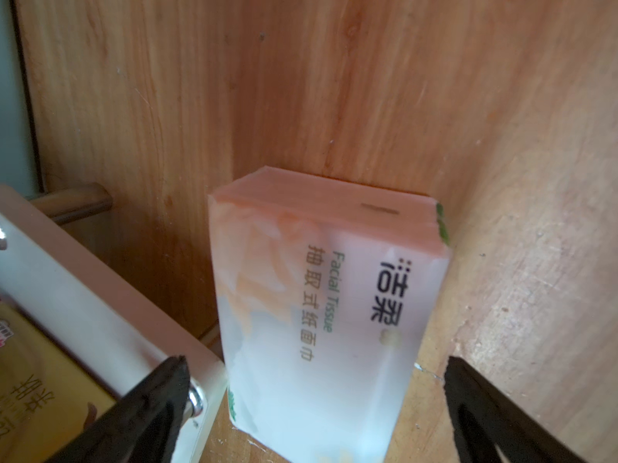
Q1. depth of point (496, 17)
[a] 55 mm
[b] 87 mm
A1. [b]

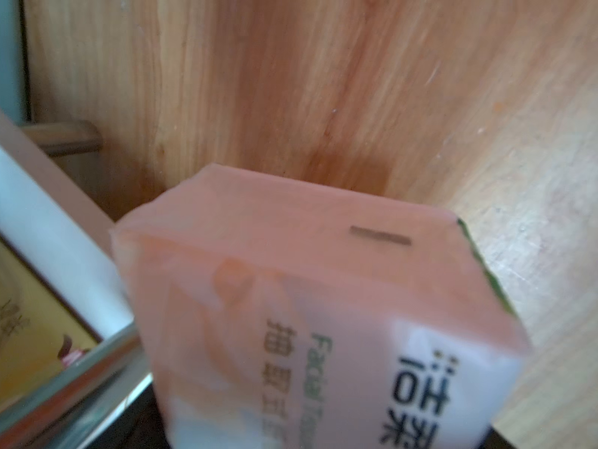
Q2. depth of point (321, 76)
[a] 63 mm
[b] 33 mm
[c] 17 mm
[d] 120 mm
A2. [d]

